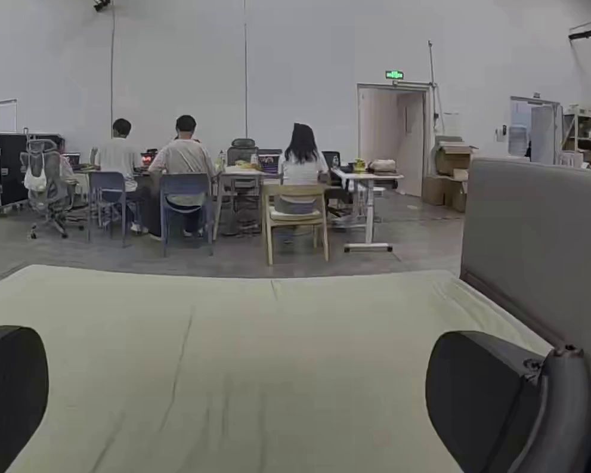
The camera sees point column 382, row 17 at a depth of 5.38 metres.
The camera sees point column 333, row 2 at a depth of 5.20 metres.
In camera coordinates, point column 22, row 151 has a depth of 4.15 metres.
Comparing point column 242, row 45 with point column 197, row 240, the object at greater depth is point column 242, row 45.
In camera coordinates, point column 49, row 128 has a depth of 5.18 metres.
The image puts point column 52, row 5 at a depth of 4.43 metres.
